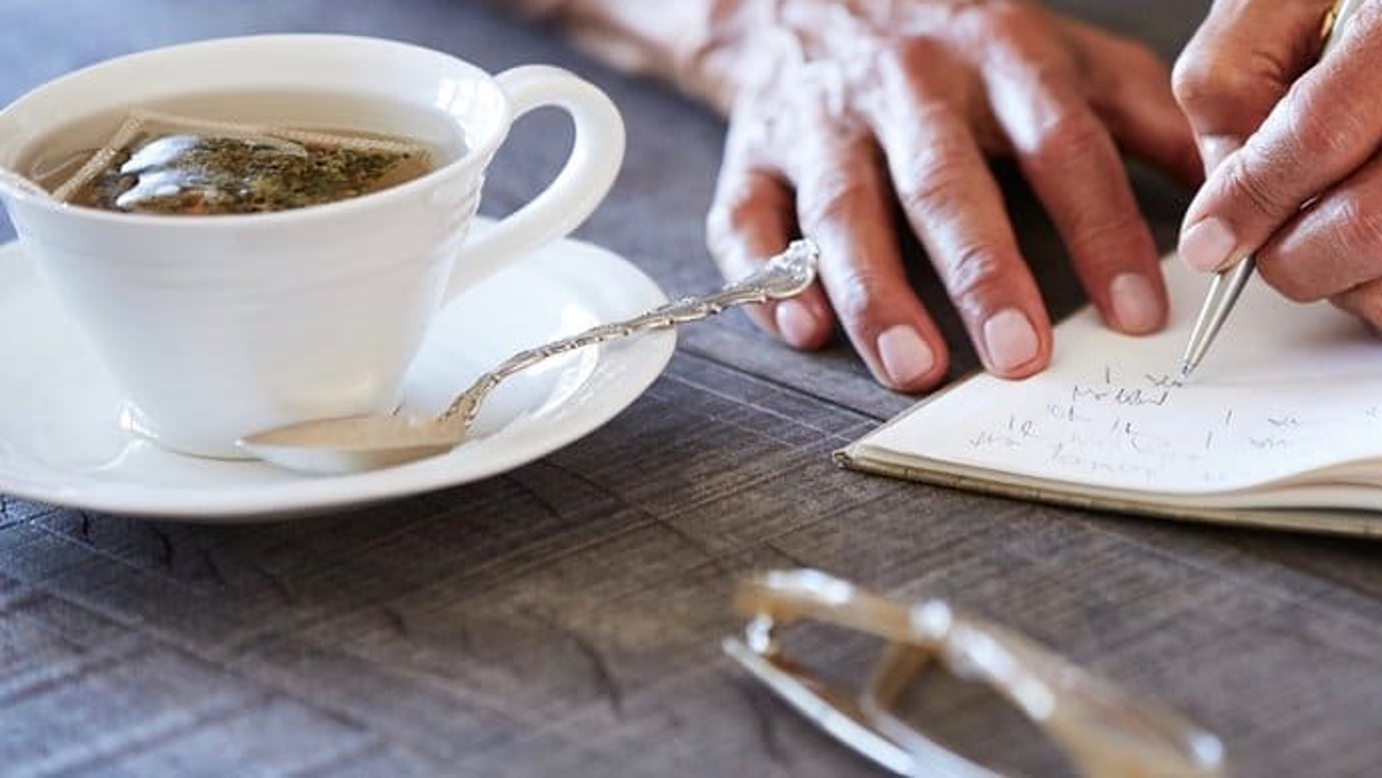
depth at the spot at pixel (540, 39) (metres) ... 0.960
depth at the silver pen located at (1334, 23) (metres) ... 0.736
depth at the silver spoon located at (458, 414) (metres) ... 0.689
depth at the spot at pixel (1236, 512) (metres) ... 0.668
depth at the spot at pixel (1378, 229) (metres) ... 0.703
